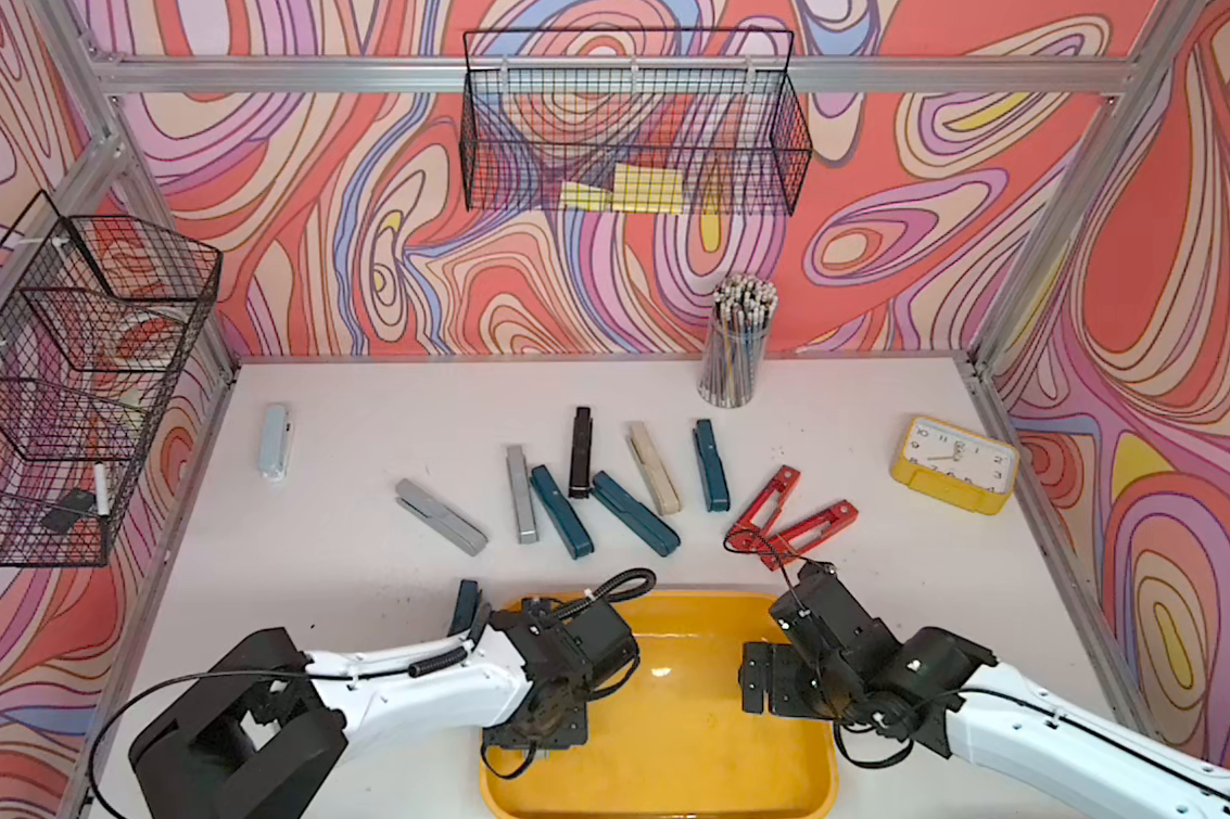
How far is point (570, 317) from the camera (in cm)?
122.3
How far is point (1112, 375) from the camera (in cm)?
98.3
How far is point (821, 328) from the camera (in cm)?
125.0
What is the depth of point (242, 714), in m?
0.50
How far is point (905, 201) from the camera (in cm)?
105.6
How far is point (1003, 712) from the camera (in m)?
0.54
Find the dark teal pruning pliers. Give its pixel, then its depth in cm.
(467, 604), 93.9 cm
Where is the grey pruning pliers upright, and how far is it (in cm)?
(516, 463), 107.3 cm
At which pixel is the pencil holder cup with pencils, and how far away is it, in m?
(742, 307), 1.038 m
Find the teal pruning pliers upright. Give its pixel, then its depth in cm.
(717, 480), 104.7 cm
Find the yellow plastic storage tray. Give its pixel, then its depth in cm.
(675, 746), 85.1 cm
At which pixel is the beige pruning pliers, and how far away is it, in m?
(663, 489), 1.044 m
